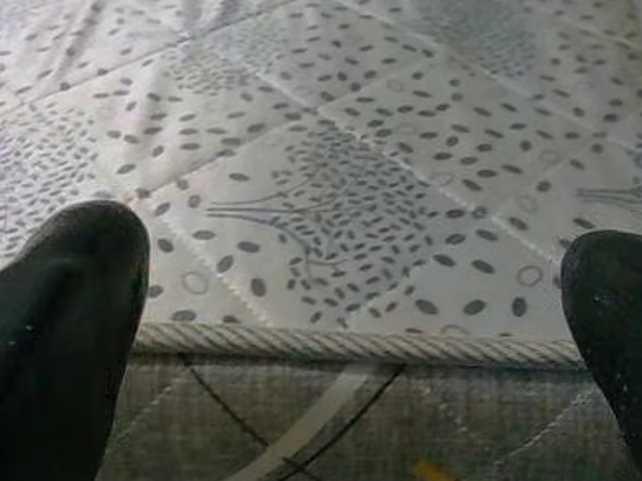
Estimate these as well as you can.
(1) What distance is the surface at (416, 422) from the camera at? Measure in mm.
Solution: 232 mm.
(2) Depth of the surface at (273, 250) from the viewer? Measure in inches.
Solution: Somewhere near 10.2 in.
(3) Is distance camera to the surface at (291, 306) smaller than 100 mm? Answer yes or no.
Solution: no
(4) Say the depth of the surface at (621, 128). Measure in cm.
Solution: It's about 32.5 cm away.
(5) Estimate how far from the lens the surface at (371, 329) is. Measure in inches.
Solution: 9.3 in.
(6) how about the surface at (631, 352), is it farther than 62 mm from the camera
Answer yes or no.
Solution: yes
